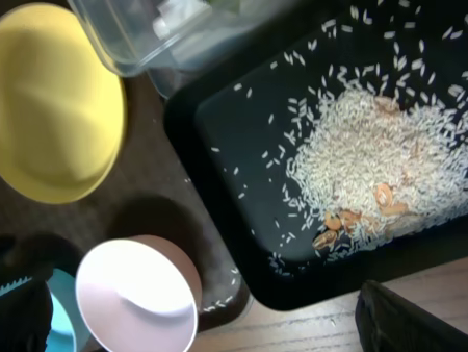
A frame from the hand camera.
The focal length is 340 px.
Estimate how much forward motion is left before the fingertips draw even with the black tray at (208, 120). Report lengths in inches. 8.4
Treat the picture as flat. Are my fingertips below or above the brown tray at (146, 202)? Below.
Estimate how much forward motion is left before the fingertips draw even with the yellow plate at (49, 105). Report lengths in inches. 10.7
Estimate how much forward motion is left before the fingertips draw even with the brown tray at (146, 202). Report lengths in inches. 8.5
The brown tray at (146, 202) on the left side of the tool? Yes.
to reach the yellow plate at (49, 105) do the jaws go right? No.
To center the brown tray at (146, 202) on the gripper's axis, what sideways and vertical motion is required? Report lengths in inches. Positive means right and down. (-2.1, 3.1)
